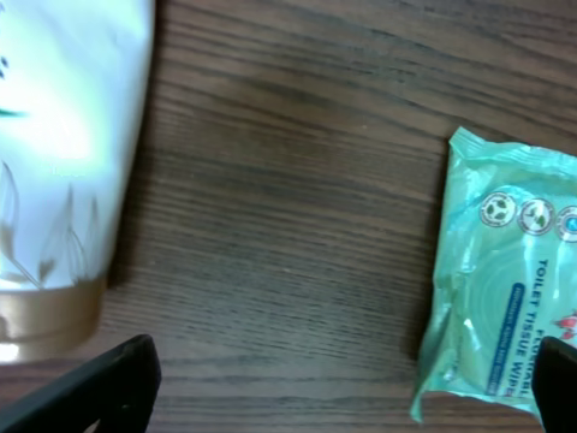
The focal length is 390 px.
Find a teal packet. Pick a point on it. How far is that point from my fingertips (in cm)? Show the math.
Where the fingertips would meet: pixel (342, 358), depth ≈ 9.5 cm
Teal packet: pixel (537, 200), depth ≈ 15.5 cm
Ahead = object depth − fingertip depth = 15.5 − 9.5 = 6.0 cm
Right of the fingertips ≈ 7.8 cm
Down from the fingertips ≈ -4.1 cm
Total distance = √(ahead² + right² + down²) = √(6.0² + 7.8² + (-4.1)²) = 10.7 cm
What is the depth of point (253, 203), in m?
0.17
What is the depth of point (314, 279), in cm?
18.0
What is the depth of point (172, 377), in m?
0.19
